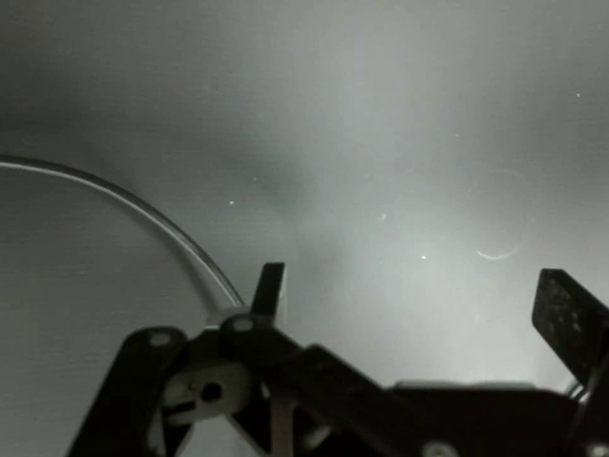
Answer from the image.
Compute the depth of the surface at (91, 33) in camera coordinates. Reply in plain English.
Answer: Roughly 20.3 cm from the viewpoint.
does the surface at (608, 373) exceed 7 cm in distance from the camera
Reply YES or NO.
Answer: YES
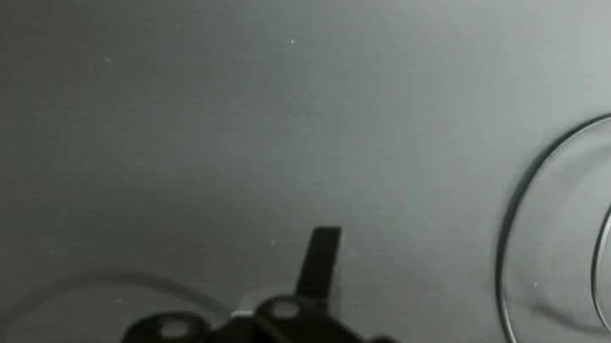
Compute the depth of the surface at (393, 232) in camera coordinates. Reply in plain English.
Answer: Roughly 41.7 cm from the viewpoint.
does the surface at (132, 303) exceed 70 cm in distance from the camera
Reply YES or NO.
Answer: NO
